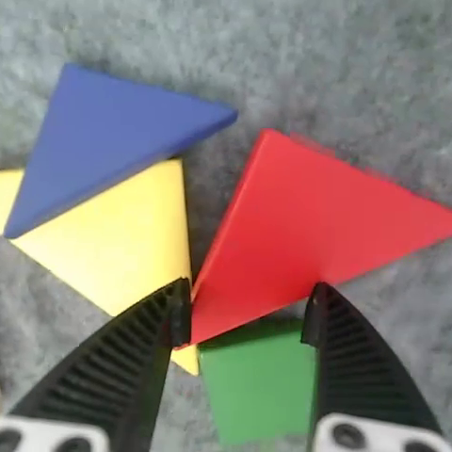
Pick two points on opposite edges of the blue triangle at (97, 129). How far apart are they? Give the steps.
Physical span ≈ 3.2 cm
Endpoints: (65, 66), (123, 180)
Span in the image = √((123 − 65)² + (180 − 66)²) = 128 px
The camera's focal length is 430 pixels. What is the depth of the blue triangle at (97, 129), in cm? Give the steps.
Depth = focal length × physical span / span in the image = 430 × 3.2 / 128 = 10.8 cm
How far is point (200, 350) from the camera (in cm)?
13.6
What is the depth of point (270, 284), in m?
0.124
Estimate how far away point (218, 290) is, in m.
0.125
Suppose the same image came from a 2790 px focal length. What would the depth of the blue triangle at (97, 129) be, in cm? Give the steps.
Depth = focal length × physical span / span in the image = 2790 × 3.2 / 128 = 69.8 cm
